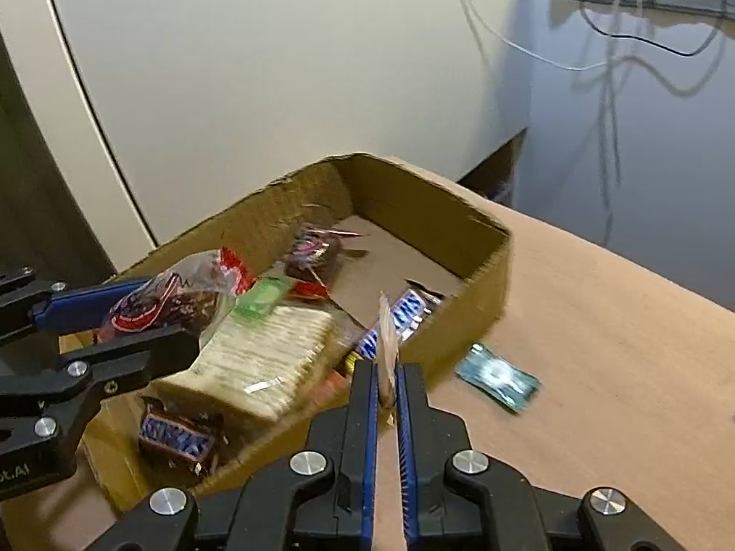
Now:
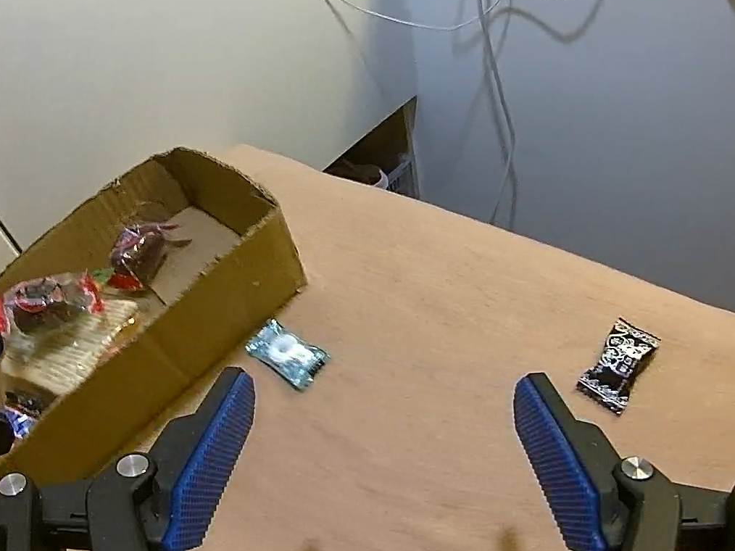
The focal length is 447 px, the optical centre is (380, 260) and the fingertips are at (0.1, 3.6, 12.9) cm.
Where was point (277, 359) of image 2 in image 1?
[490, 383]
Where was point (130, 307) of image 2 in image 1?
[326, 318]
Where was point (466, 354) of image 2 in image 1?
[651, 386]
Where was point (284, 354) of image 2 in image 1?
[497, 379]
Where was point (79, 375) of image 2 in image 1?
[283, 393]
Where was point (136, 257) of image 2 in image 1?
[320, 265]
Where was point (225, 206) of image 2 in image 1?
[414, 221]
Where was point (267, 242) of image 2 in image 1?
[500, 269]
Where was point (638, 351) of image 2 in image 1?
out of view
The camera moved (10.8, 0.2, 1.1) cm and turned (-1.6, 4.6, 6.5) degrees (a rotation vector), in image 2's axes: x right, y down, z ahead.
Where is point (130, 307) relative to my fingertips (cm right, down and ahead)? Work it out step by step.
Same point in image 1: (326, 318)
Lens distortion: too large to triangulate
Depth ≈ 24.8 cm
Right of the camera ≈ -15.8 cm
Down from the camera ≈ 3.0 cm
Offset = (right, down, depth) − fingertips = (-15.8, 3.0, 24.8) − (0.1, 3.6, 12.9) = (-15.9, -0.6, 11.9) cm
Between the fingers? no
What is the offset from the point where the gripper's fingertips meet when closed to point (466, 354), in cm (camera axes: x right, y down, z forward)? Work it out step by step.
Same point in image 1: (651, 386)
Lens distortion: too large to triangulate
Depth ≈ 22.6 cm
Right of the camera ≈ 4.5 cm
Down from the camera ≈ 4.9 cm
Offset = (right, down, depth) − fingertips = (4.5, 4.9, 22.6) − (0.1, 3.6, 12.9) = (4.4, 1.3, 9.7) cm
Between the fingers? no
